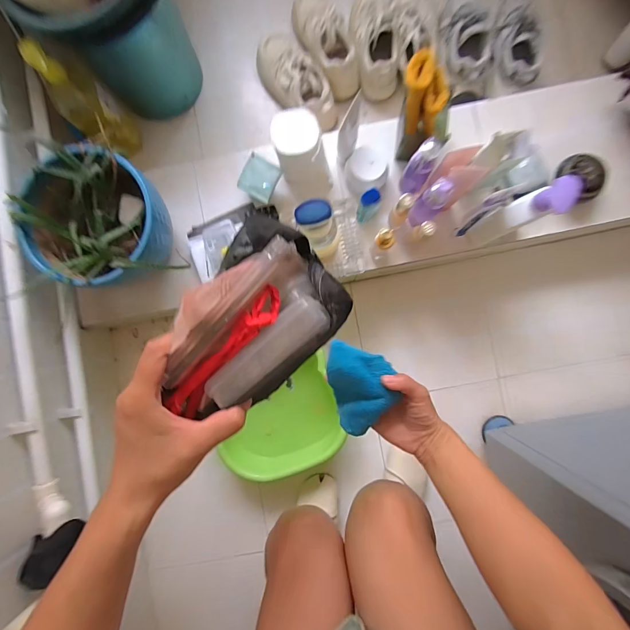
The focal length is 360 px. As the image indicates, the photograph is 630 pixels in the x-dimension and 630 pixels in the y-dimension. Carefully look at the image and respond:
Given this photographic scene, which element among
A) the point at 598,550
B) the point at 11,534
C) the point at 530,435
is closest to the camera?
the point at 598,550

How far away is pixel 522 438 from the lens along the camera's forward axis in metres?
0.68

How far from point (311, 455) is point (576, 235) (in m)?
0.71

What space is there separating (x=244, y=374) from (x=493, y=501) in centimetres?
28.3

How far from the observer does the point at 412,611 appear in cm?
36.2

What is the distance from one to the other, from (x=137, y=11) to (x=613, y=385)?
3.776ft

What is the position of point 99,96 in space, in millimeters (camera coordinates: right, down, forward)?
(-407, -414, 673)

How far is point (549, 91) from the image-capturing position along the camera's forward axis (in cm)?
68.4

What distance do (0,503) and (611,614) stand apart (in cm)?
70.4

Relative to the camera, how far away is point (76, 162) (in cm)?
54.3

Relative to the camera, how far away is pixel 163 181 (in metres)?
0.71

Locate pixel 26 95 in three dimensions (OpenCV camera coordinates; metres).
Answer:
(-0.528, -0.400, 0.649)

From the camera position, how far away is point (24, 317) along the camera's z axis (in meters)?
0.55

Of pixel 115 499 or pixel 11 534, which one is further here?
pixel 11 534

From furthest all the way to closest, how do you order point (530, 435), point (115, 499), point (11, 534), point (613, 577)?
1. point (530, 435)
2. point (11, 534)
3. point (613, 577)
4. point (115, 499)

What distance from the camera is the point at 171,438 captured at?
0.25 metres

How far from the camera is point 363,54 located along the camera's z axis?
0.75 meters

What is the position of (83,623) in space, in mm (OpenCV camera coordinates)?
(-152, 203, 233)

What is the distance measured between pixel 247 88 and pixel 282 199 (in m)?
0.32

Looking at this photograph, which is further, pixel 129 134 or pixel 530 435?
pixel 129 134

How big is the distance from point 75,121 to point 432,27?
0.74 metres

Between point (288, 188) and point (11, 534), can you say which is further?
point (288, 188)

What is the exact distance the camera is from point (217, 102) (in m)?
0.82
